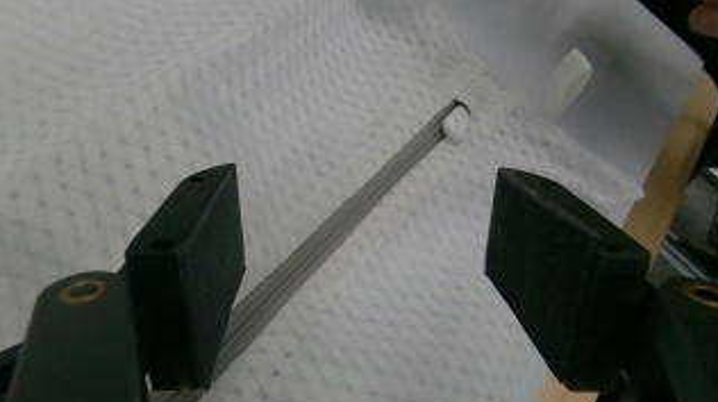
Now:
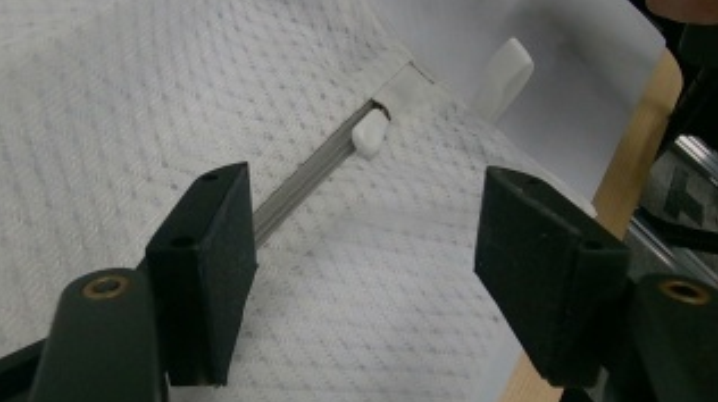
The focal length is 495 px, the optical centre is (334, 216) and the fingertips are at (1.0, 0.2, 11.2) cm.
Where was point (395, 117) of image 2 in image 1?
[474, 114]
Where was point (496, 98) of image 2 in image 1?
[558, 100]
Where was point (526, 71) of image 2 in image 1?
[585, 76]
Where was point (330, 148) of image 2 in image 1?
[425, 136]
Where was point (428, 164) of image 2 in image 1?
[501, 152]
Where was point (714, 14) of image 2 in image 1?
out of view
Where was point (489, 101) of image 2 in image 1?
[552, 103]
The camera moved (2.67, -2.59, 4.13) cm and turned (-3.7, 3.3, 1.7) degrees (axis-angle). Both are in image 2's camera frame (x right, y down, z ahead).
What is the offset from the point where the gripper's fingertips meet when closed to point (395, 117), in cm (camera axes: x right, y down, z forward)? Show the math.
Match in image 1: (474, 114)
Lens distortion: small
Without the rotation = (474, 114) rotated by (3.7, -3.3, -1.7) degrees = (442, 78)
Parallax in x = 442 − 395 = 47 px
Pixels from centre = 442 − 334 = 108 px
Depth = (focal length × move right − pixels from centre × move ahead) / parallax = (495 × 2.67 − 108 × 4.13) / 47 = (1321.65 − 446.04) / 47 = 875.61 / 47 = 18.6 cm
Right of the camera = (x − centre x) × depth / focal length = (395 − 334) × 18.6 / 495 = 2.3 cm
Down from the camera = (y − centre y) × depth / focal length = (117 − 216) × 18.6 / 495 = -3.7 cm
From the fingertips = (right, down, depth) − fingertips = (2.3, -3.7, 18.6) − (1.0, 0.2, 11.2) = (1.3, -3.9, 7.4) cm
Between the fingers? no
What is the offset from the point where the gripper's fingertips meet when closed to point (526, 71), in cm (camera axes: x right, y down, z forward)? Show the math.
Match in image 1: (585, 76)
Lens distortion: small
Without the rotation = (585, 76) rotated by (3.7, -3.3, -1.7) degrees = (550, 38)
Parallax in y = 38 − 71 = -33 px
Pixels from centre = 38 − 216 = -178 px
Depth = (focal length × move down − pixels from centre × move ahead) / parallax = (495 × (-2.59) − (-178) × 4.13) / (-33) = (-1282.05 − (-735.14)) / (-33) = -546.91 / (-33) = 16.6 cm
Right of the camera = (x − centre x) × depth / focal length = (526 − 334) × 16.6 / 495 = 6.4 cm
Down from the camera = (y − centre y) × depth / focal length = (71 − 216) × 16.6 / 495 = -4.9 cm
From the fingertips = (right, down, depth) − fingertips = (6.4, -4.9, 16.6) − (1.0, 0.2, 11.2) = (5.4, -5.1, 5.4) cm
Between the fingers? no
